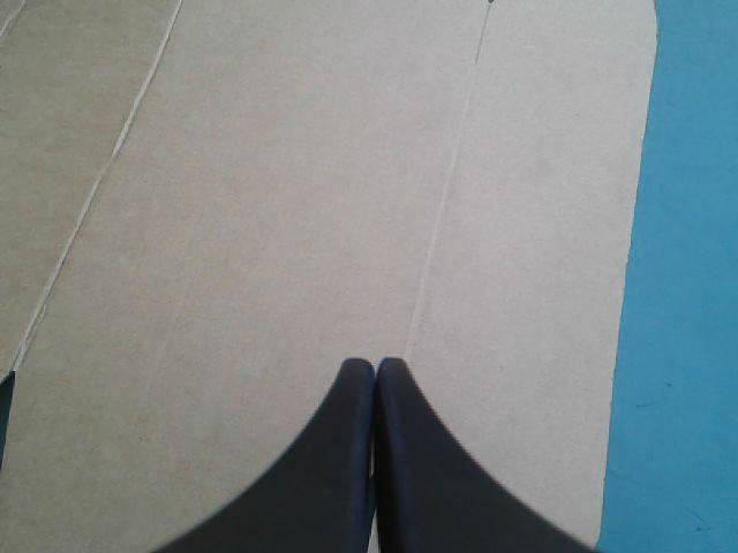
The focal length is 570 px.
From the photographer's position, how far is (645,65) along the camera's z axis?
335mm

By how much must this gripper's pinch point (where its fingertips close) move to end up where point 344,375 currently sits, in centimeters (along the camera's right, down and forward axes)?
(-0.6, -0.8, -1.3)

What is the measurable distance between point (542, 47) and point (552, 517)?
255mm

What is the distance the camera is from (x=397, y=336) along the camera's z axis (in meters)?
0.287

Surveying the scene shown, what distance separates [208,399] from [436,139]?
0.601 ft

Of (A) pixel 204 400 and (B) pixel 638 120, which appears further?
(B) pixel 638 120

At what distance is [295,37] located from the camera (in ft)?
1.126

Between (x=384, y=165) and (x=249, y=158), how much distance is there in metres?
0.075

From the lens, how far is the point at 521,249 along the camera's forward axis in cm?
30.1

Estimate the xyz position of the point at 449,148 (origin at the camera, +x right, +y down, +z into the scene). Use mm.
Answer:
(46, -57, 319)

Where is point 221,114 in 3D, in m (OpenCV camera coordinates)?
(-0.083, -0.077, 0.327)

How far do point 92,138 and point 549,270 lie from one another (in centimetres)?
26.0

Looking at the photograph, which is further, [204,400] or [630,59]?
[630,59]

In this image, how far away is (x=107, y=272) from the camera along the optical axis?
29.7 centimetres

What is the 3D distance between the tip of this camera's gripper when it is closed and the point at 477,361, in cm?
17.1

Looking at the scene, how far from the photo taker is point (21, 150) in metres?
0.320

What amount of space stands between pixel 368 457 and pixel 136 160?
27.3 centimetres

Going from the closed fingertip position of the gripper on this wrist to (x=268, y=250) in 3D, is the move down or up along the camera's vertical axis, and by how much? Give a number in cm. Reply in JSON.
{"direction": "up", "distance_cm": 3.2}

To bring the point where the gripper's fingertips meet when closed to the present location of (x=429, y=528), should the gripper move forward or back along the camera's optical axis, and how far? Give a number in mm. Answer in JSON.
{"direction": "back", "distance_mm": 59}

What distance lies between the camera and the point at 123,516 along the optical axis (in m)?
0.262

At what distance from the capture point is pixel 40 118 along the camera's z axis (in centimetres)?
32.6

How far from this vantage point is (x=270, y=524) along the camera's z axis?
0.064 m

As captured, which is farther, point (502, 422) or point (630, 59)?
point (630, 59)

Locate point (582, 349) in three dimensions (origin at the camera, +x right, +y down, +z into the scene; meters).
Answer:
(0.107, 0.050, 0.285)

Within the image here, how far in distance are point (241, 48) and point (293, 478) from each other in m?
0.312
